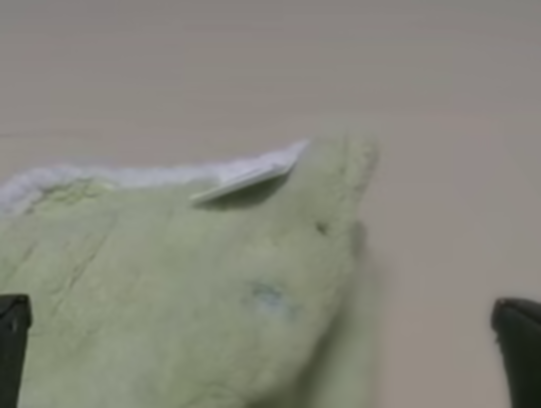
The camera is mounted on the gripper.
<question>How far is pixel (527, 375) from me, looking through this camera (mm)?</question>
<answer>118 mm</answer>
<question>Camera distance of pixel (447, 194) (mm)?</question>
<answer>316 mm</answer>
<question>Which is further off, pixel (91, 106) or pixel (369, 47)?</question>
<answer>Pixel (369, 47)</answer>
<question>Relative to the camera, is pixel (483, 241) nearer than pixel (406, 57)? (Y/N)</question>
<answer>Y</answer>
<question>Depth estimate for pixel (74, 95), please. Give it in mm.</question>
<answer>429 mm</answer>
